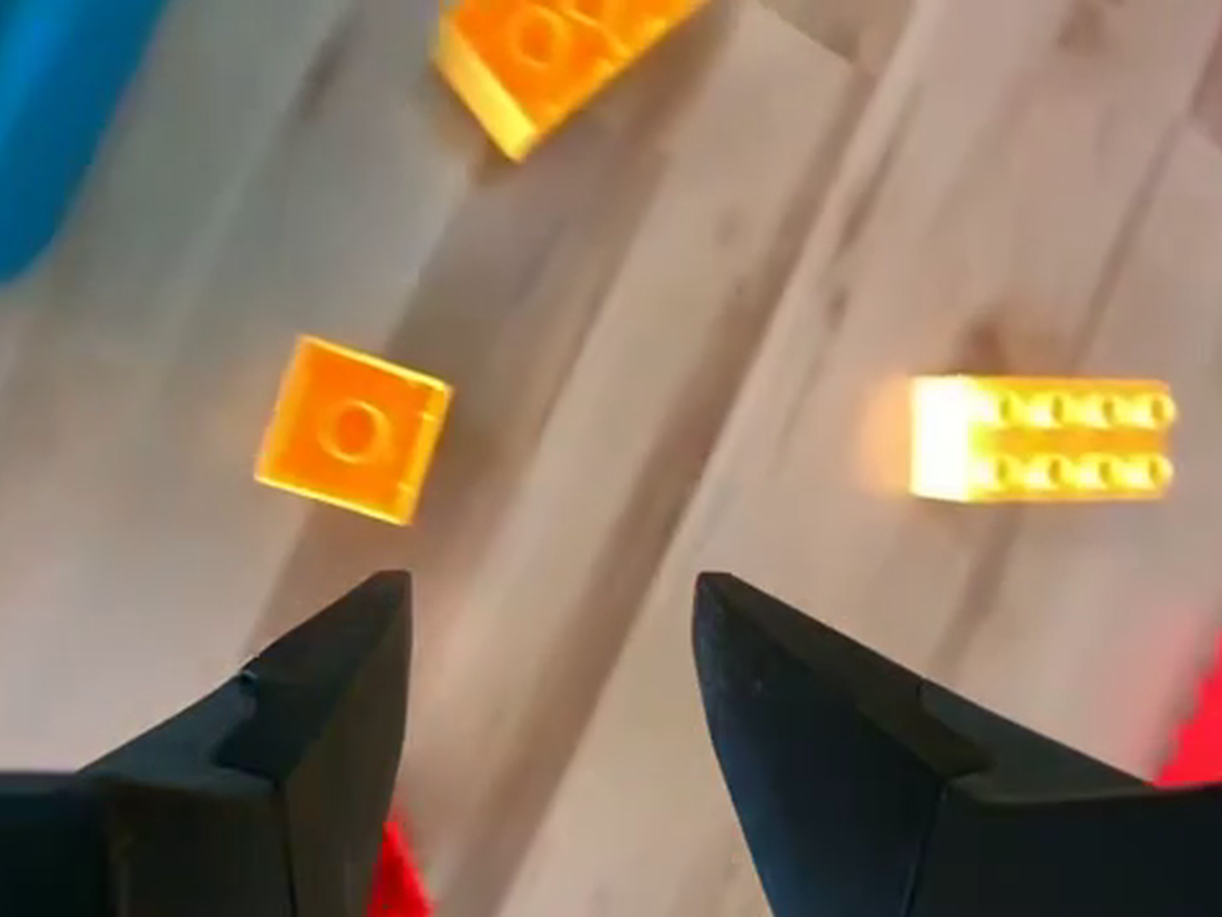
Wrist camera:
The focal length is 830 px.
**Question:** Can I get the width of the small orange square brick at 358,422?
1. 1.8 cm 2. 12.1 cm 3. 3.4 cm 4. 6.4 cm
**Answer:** 3

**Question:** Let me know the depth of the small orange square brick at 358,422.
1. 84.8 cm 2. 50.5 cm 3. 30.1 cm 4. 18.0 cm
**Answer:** 4

